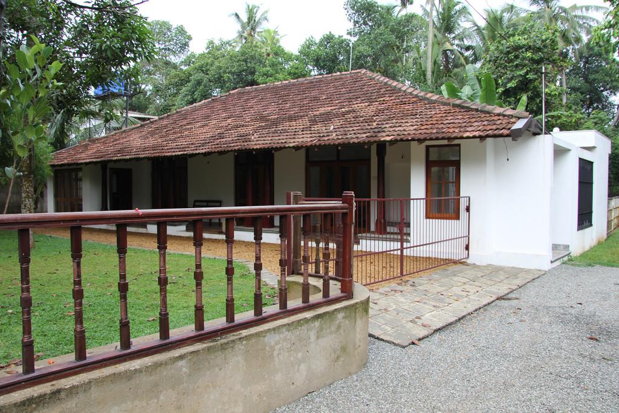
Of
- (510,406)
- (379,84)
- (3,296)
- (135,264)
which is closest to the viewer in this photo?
(510,406)

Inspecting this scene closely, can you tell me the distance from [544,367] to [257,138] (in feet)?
29.4

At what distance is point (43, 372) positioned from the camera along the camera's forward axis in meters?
1.93

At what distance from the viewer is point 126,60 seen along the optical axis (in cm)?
1077

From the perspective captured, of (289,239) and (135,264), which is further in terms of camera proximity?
(135,264)

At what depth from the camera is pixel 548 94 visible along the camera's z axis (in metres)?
14.7

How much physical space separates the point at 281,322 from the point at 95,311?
2.77 m

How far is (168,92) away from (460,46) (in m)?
19.9

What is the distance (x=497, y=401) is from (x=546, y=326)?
7.17ft

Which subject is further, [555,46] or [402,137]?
[555,46]

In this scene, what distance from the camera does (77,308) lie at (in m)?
2.04

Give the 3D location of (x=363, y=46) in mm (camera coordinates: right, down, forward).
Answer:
(3142, -9303, 24688)

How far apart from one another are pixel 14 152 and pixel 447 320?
266 inches

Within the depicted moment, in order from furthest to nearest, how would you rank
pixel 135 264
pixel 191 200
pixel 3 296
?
pixel 191 200, pixel 135 264, pixel 3 296

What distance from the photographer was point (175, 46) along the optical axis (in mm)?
35688

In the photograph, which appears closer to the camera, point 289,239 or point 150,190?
point 289,239

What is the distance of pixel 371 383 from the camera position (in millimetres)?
3352

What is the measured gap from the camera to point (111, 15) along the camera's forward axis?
10305mm

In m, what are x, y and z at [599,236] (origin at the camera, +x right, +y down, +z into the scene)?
(8.58, 0.89, 12.58)

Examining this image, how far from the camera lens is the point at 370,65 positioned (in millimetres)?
25312

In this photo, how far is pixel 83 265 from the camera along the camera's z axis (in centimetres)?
751

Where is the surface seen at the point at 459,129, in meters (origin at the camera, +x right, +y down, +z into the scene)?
(2.93, -1.50, 8.33)

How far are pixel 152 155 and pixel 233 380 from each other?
10.9 metres
